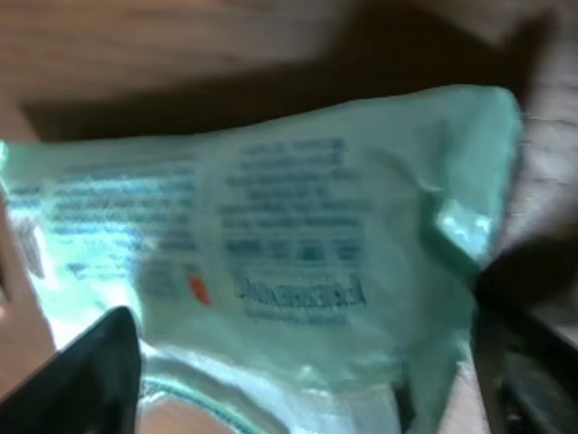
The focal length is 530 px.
Operator: Give the end-effector-frame move to the mint-green pouch, all three parts.
(A) 0 cm to the left, 2 cm down, 0 cm back
(B) 0 cm to the left, 2 cm up, 0 cm back
Robot: B
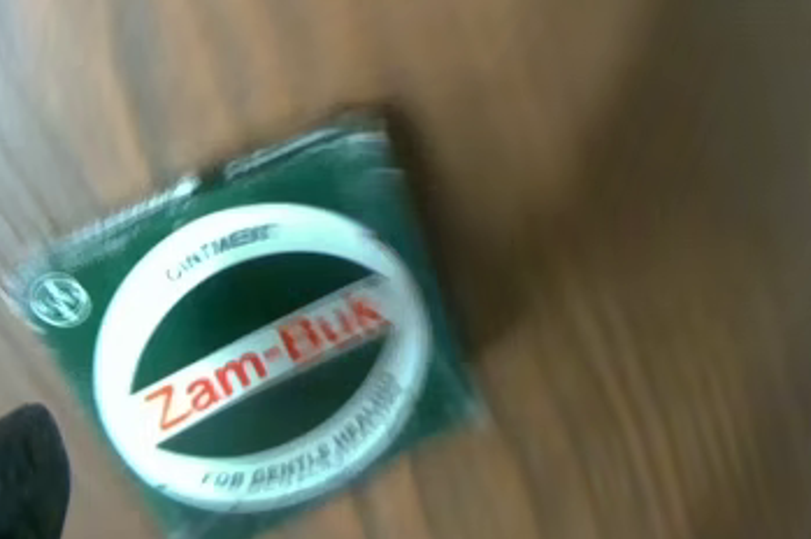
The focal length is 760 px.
Operator: Give the end-effector-frame move to the green Zam-Buk tin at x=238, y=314, all three parts.
(A) 3 cm to the right, 0 cm up, 3 cm forward
(B) 3 cm to the left, 0 cm up, 3 cm forward
Robot: B
